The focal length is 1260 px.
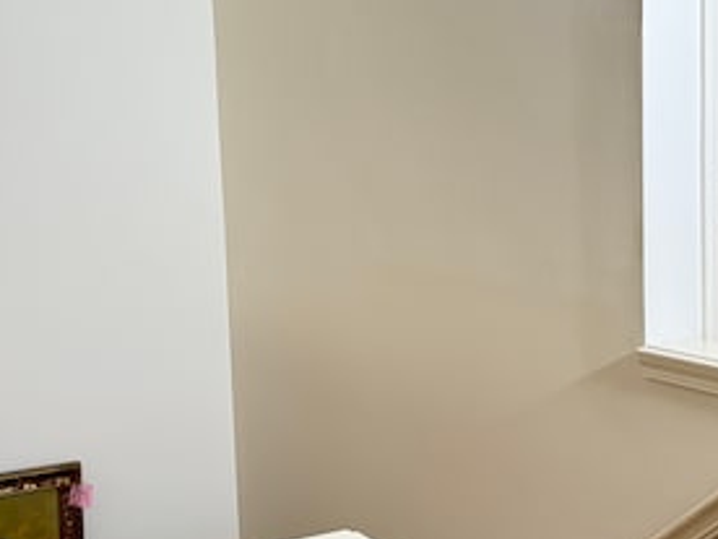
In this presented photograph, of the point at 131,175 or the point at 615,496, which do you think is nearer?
the point at 615,496

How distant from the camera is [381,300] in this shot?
3202 mm

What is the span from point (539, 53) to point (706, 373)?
758 millimetres

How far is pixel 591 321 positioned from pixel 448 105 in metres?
0.64

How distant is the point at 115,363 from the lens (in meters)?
3.79

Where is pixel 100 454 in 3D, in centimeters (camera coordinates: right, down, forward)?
(-79, 56, 379)

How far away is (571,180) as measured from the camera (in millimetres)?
2571

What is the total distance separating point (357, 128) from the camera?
3206 mm

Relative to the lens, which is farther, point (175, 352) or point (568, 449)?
point (175, 352)

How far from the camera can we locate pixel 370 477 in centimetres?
336

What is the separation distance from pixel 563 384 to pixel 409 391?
23.0 inches

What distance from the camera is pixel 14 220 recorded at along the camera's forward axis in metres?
3.58

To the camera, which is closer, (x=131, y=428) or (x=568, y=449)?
(x=568, y=449)

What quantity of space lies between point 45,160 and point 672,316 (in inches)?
76.5

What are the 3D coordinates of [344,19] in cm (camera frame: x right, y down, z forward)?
(-4, -64, 320)

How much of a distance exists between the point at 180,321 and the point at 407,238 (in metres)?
1.08

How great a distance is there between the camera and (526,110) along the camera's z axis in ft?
8.75

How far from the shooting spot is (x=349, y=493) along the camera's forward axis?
3470 millimetres

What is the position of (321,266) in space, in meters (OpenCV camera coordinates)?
(-0.10, -0.01, 3.46)

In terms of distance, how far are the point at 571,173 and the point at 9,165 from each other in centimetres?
174

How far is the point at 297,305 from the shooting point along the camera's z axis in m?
3.60
